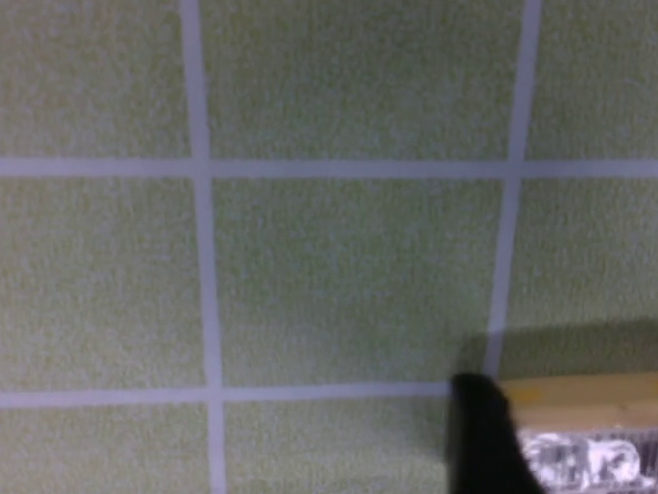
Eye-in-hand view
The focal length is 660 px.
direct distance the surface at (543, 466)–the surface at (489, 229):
0.04 metres
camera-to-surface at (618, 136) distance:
0.11 metres
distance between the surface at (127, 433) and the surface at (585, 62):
0.10 metres
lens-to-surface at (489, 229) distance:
0.12 metres
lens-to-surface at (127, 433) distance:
0.12 metres
